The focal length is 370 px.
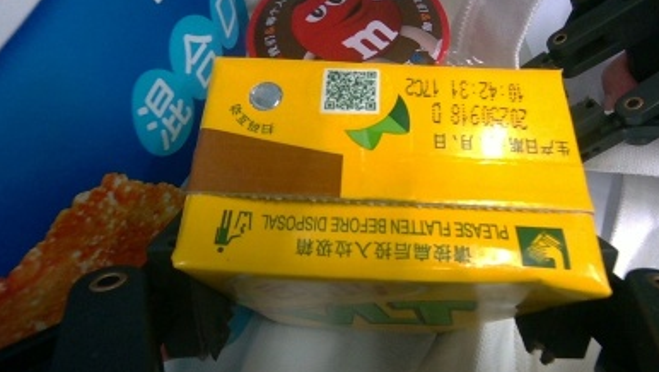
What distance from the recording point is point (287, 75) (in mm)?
77

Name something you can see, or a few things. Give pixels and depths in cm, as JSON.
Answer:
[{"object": "blue packet", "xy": [75, 99], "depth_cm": 5.7}, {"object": "carton", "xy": [384, 183], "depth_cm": 6.9}]

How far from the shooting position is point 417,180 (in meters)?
0.069

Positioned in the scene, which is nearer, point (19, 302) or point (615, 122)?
point (19, 302)

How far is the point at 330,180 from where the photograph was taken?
6.9cm

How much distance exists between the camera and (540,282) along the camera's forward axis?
62 mm

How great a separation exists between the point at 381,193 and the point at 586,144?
103mm

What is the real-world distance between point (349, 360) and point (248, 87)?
0.115 metres

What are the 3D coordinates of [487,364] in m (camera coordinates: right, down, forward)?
(0.057, 0.064, 0.131)

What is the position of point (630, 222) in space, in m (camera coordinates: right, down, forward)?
(0.131, 0.016, 0.160)

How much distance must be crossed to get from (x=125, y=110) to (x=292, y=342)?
11.5 centimetres

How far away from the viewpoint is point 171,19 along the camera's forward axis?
0.236ft

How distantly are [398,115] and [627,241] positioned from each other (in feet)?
0.480

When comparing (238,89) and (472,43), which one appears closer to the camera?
(238,89)

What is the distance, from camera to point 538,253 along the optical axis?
6.3 cm

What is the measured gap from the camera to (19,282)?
2.36 inches

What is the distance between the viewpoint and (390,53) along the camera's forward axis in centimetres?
11.1

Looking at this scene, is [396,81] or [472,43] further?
[472,43]
